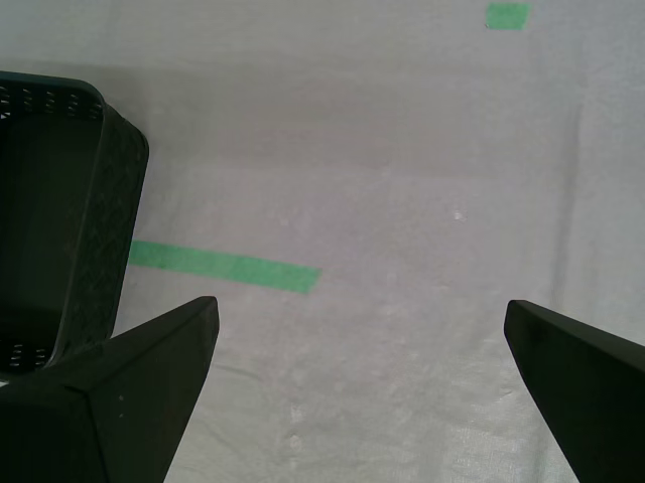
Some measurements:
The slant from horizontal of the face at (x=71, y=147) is 1 deg.
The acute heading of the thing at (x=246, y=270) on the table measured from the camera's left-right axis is 9 deg.
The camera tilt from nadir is 9 deg.
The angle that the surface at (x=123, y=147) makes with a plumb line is 5 deg.
